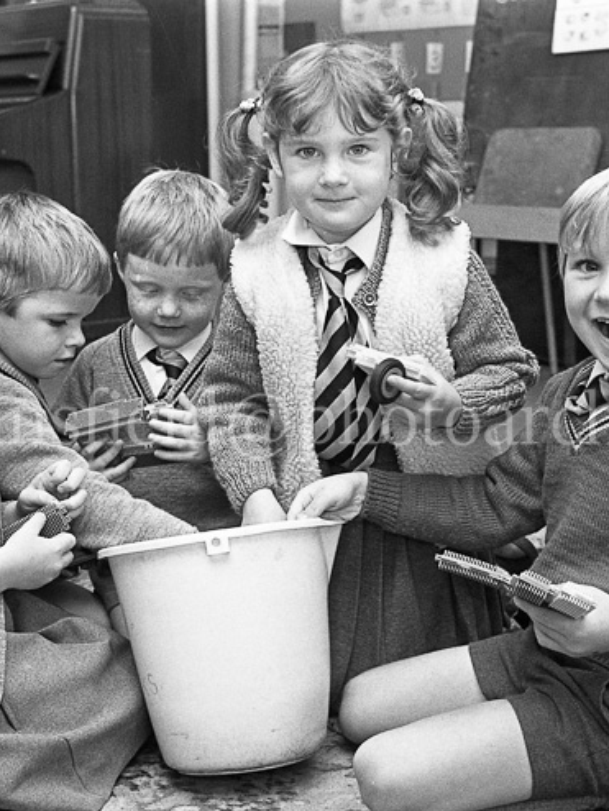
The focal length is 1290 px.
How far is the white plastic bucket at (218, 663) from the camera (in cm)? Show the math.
Endpoints: (220, 529), (220, 776)
Actual span ≈ 29.0 cm
Apparent span = 776 - 529 = 247 px
Distance = focal length * actual span / apparent span = 1290 * 29.0 / 247 = 151.5 cm
